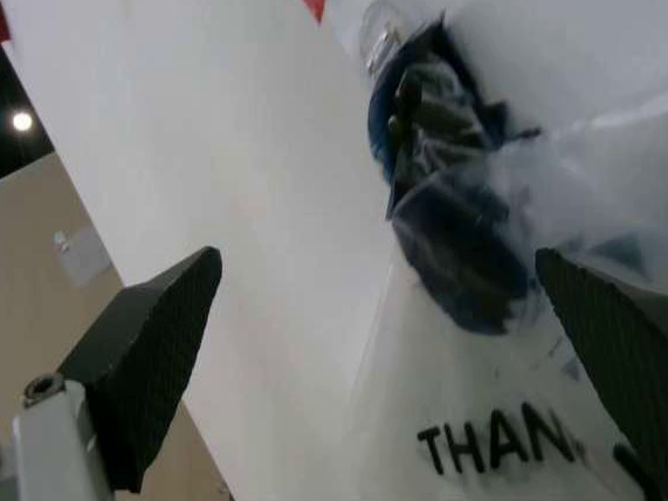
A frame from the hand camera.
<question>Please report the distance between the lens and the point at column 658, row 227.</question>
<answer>Roughly 10.5 centimetres from the viewpoint.</answer>
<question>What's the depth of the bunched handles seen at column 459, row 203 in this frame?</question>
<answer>I'd estimate 14.7 centimetres.</answer>
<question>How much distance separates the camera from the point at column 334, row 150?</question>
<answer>22.9 centimetres from the camera.</answer>
